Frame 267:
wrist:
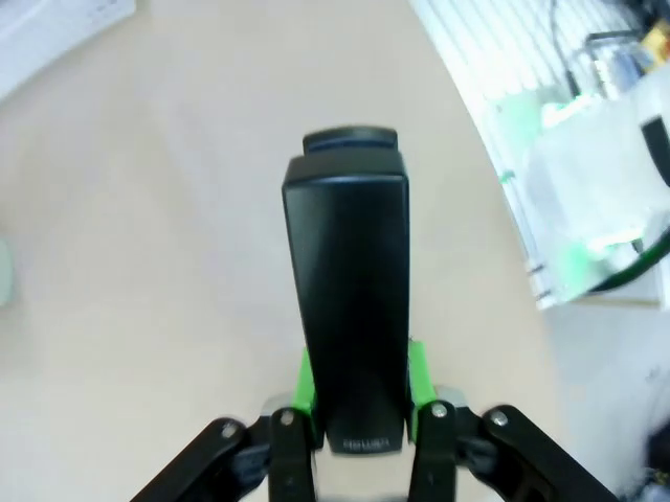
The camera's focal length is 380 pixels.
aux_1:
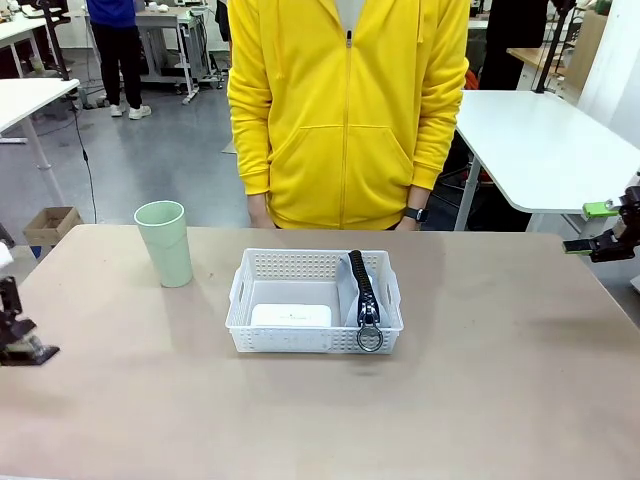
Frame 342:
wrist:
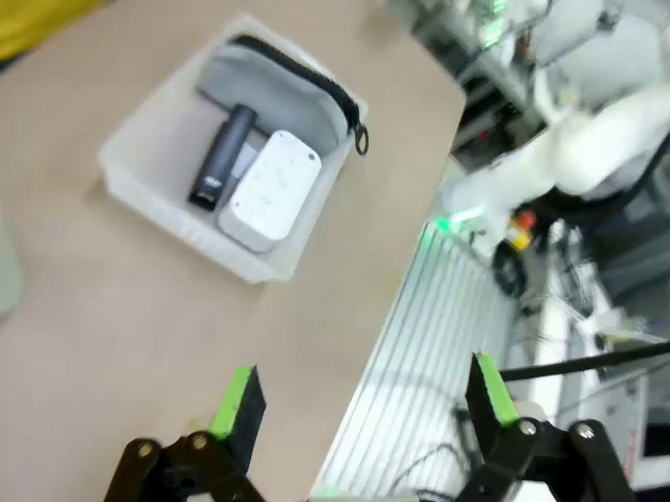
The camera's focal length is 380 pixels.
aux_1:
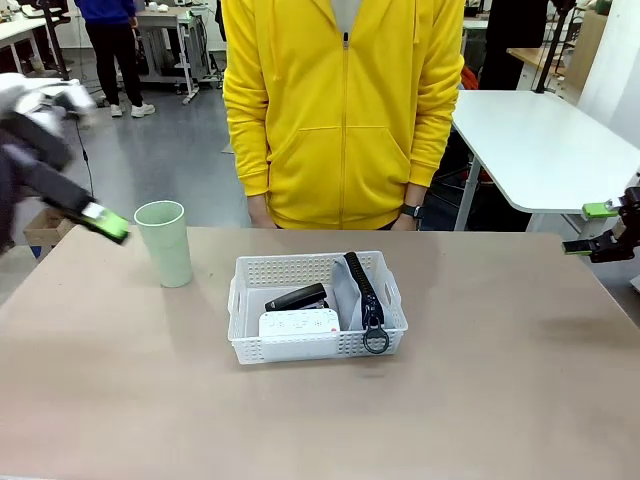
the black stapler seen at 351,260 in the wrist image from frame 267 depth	9.7 cm
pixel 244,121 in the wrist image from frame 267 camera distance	24.4 cm
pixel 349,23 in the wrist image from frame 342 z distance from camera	65.4 cm
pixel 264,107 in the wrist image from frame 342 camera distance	43.6 cm
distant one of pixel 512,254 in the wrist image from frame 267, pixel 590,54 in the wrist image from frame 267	pixel 590,54 in the wrist image from frame 267
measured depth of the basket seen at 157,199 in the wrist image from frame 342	30.8 cm
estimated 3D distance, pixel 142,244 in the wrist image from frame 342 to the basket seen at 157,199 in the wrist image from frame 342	7.6 cm
